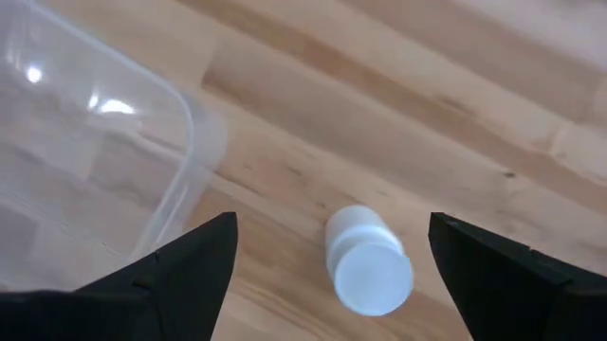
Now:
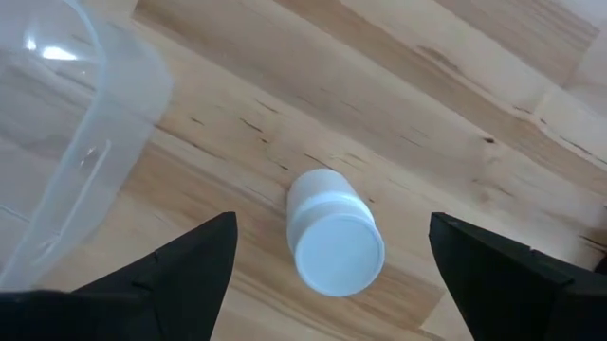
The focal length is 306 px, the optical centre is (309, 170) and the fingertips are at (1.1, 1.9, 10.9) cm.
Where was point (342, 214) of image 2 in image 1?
[374, 242]
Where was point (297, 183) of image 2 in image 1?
[333, 218]
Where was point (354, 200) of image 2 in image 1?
[384, 231]
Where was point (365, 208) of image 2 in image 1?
[395, 239]
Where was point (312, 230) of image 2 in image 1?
[348, 257]
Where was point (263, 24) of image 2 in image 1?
[302, 86]
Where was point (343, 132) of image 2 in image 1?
[373, 172]
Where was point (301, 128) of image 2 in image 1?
[335, 171]
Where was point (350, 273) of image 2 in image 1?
[382, 294]
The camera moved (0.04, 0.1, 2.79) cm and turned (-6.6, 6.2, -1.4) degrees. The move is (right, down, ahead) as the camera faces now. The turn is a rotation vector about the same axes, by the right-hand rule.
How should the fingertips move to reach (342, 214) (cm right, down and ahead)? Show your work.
Same point in image 1: (374, 242)
Lens distortion: small
Corrected for the turn = (374, 242) rotated by (6.6, -6.2, 1.4) degrees = (338, 206)
Shift in y = 206 − 214 = -8 px, too small to triangulate
Estimated depth ≈ 11.5 cm
Right of the camera = (x − centre x) × depth / focal length = (342 − 309) × 11.5 / 306 = 1.2 cm
Down from the camera = (y − centre y) × depth / focal length = (214 − 170) × 11.5 / 306 = 1.7 cm
From the fingertips = (right, down, depth) − fingertips = (1.2, 1.7, 11.5) − (1.1, 1.9, 10.9) = (0.1, -0.2, 0.6) cm
Between the fingers? maybe
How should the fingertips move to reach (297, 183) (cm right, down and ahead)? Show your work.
Same point in image 1: (333, 218)
Lens distortion: small
Corrected for the turn = (333, 218) rotated by (6.6, -6.2, 1.4) degrees = (299, 182)
Shift in x = 299 − 297 = 2 px, too small to triangulate
Estimated depth ≈ 17.6 cm
Right of the camera = (x − centre x) × depth / focal length = (297 − 309) × 17.6 / 306 = -0.7 cm
Down from the camera = (y − centre y) × depth / focal length = (183 − 170) × 17.6 / 306 = 0.7 cm
From the fingertips = (right, down, depth) − fingertips = (-0.7, 0.7, 17.6) − (1.1, 1.9, 10.9) = (-1.8, -1.2, 6.7) cm
Between the fingers? no
